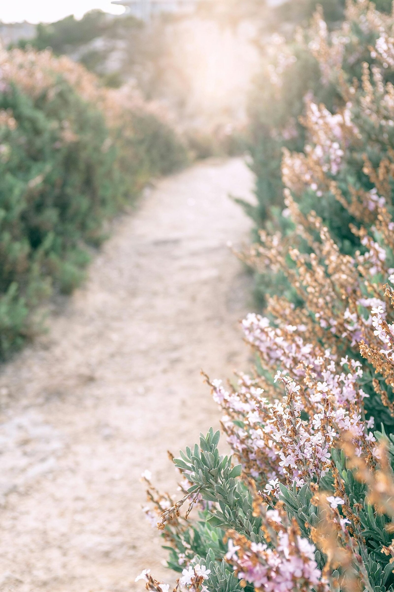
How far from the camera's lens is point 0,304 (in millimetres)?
4344

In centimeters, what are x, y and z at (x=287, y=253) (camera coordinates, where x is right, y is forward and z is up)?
(77, 375, 36)

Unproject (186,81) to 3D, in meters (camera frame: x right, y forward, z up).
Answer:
(-0.76, 32.50, 15.85)

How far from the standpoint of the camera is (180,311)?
5.92m

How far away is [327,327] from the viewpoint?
99.0 inches

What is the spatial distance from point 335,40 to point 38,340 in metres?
4.82

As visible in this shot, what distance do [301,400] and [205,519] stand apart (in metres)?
0.72

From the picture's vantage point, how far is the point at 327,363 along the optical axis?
5.74 ft

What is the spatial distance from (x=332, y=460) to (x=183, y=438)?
2.22 meters

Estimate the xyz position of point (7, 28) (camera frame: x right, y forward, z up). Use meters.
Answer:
(-19.01, 44.06, 26.78)

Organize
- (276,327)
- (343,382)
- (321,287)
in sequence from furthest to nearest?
1. (276,327)
2. (321,287)
3. (343,382)

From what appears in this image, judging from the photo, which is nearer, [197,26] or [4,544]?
[4,544]

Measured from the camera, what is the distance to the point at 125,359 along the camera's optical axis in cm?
498

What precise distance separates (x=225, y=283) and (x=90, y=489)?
3.59 m

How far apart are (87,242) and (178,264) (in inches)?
61.6

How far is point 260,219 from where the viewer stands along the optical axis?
20.8 feet

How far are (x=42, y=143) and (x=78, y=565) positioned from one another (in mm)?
4995

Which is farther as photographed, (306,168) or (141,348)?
(141,348)

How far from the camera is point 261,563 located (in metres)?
1.00

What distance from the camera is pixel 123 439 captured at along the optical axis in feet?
12.3

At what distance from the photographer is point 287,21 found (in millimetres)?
30375

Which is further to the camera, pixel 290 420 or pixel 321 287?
pixel 321 287

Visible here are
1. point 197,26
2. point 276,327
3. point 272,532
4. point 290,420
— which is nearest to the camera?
point 272,532
